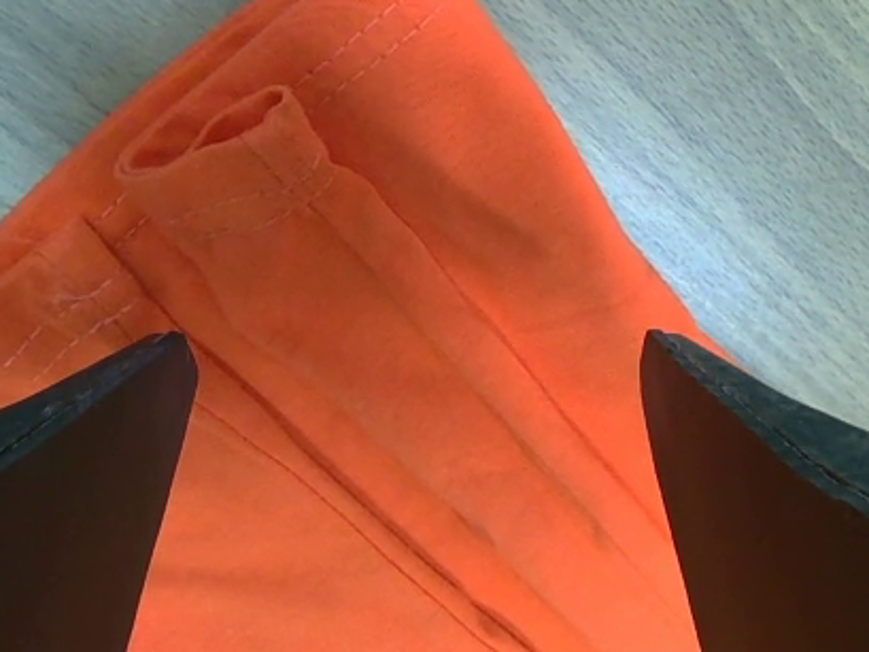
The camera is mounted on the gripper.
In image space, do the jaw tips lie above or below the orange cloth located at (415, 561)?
Above

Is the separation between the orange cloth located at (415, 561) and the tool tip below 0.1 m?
Yes

